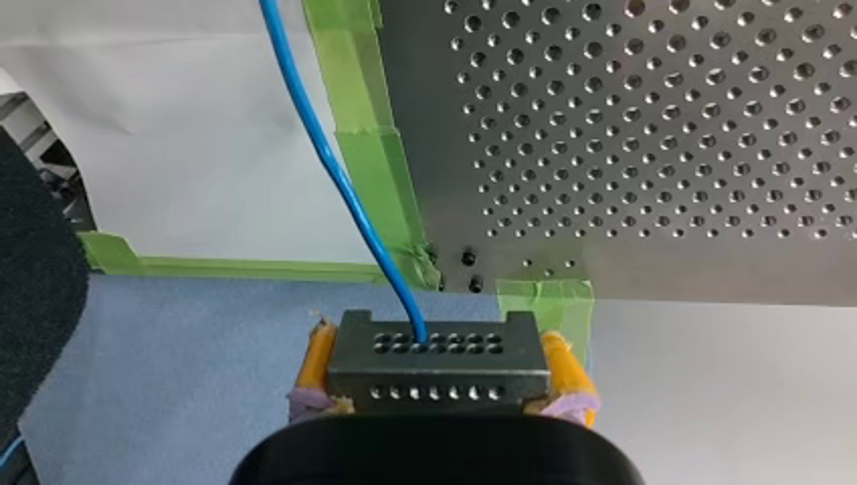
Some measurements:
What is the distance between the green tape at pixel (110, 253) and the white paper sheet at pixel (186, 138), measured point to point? 19.4 centimetres
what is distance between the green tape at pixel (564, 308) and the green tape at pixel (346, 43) 24.9 centimetres
